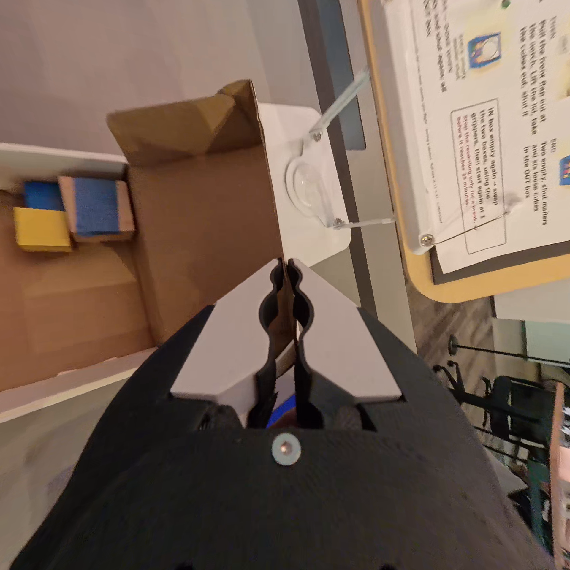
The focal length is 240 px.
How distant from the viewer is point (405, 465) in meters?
0.047

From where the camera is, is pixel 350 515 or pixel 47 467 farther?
pixel 47 467

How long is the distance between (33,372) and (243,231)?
0.637 feet

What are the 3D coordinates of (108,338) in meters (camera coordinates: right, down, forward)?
(-0.156, 0.047, 0.211)

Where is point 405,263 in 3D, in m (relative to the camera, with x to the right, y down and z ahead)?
(0.125, -0.022, 0.247)

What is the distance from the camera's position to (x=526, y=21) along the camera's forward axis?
18.8cm

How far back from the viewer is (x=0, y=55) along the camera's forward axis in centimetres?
17.4

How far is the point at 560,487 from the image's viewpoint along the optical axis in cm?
147.1

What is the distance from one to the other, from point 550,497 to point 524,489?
898mm

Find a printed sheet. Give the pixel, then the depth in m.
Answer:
(478, 139), 0.209 m

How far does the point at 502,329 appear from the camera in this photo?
4167mm

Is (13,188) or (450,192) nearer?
(13,188)

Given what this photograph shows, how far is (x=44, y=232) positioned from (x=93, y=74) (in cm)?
15.2

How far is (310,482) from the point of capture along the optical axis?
0.148ft

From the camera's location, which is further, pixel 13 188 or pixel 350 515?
pixel 13 188

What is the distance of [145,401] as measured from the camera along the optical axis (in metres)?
0.062

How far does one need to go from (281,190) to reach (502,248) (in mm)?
257

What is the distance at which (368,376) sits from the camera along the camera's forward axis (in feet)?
0.226
